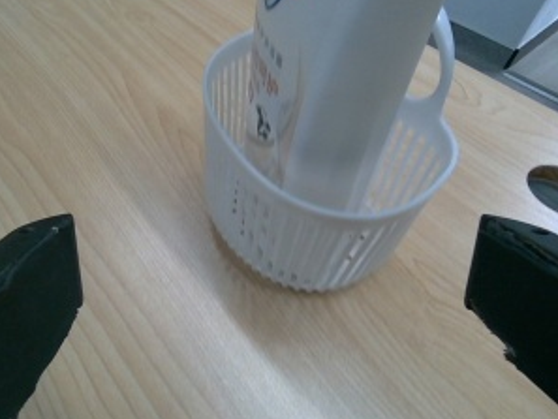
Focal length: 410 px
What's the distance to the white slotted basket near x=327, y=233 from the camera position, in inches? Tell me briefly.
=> In camera coordinates, the white slotted basket near x=327, y=233 has a depth of 7.2 inches.
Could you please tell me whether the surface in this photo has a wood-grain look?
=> Yes, the surface has a light wood-grain look.
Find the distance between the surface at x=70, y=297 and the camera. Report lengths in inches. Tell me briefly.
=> The distance from the camera to the surface at x=70, y=297 is 3.1 inches.
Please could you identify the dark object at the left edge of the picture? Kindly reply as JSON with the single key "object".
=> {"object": "gripper finger"}
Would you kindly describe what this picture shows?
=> A white slotted plastic basket with a handle holds a tall white item with printing on it, standing on a light wood-grain surface between two dark gripper fingers.
